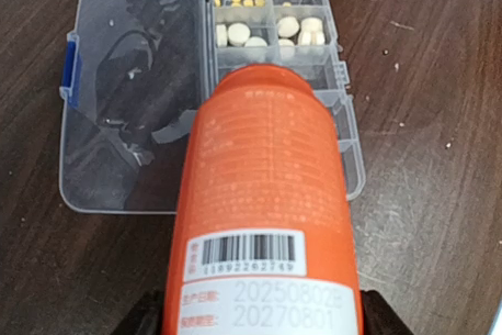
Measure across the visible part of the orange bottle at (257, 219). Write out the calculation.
Physical size ≈ 4.3 cm
Endpoints: (177, 219), (349, 219)
Apparent size = 349 - 177 = 172 px
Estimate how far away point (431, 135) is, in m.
0.192
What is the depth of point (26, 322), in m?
0.137
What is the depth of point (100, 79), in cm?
18.3
